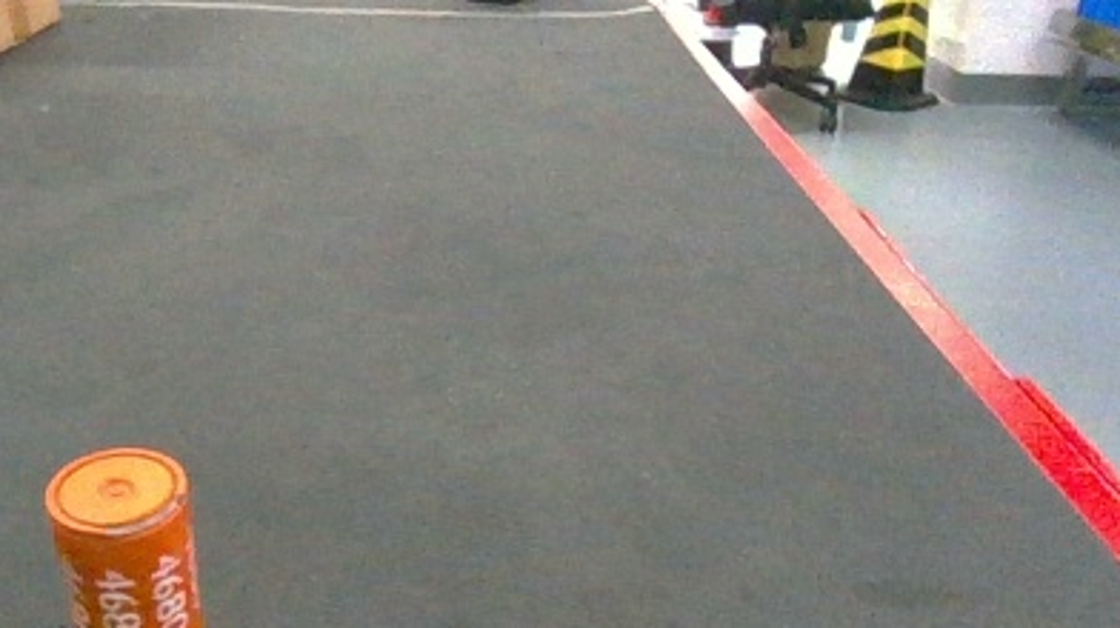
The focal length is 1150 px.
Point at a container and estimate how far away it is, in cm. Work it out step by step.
Location: (115, 503)
Edges: (68, 589), (195, 568)
Size in the image = √((195 - 68)² + (589 - 568)²) = 129 px
Real size ≈ 4.1 cm
Depth = focal length · real size / size in the image = 1150 · 4.1 / 129 = 36.6 cm
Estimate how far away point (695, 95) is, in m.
1.15
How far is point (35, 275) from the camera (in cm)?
72.8
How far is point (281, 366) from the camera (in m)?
0.63
